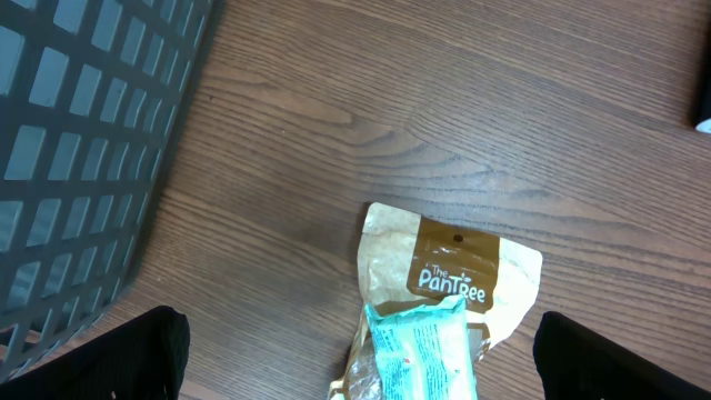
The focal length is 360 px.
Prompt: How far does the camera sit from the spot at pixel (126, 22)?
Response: 18.7cm

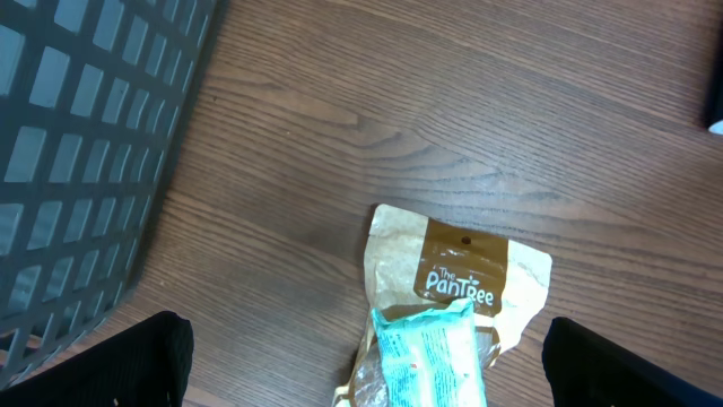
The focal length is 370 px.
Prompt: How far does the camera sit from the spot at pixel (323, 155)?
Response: 32.2cm

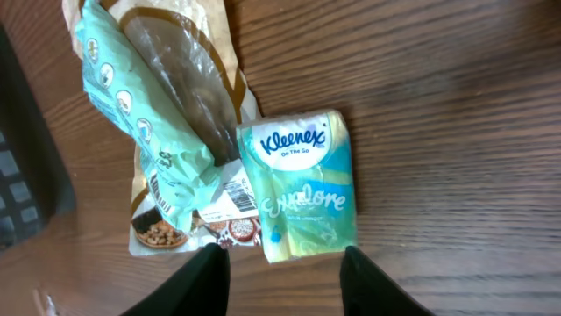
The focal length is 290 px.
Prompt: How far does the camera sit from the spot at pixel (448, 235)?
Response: 14.4cm

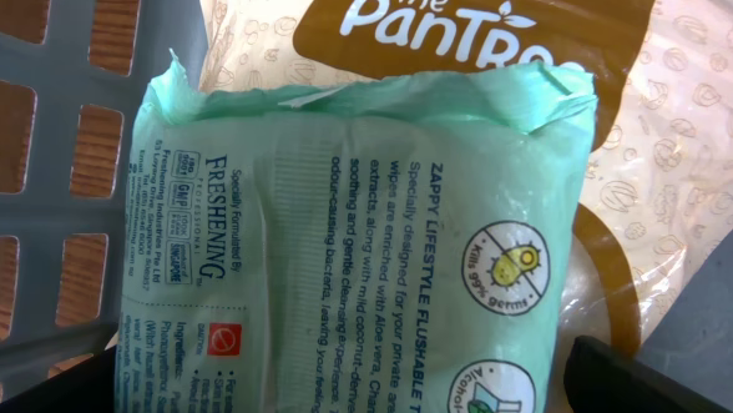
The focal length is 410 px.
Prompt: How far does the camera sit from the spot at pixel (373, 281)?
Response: 6.5cm

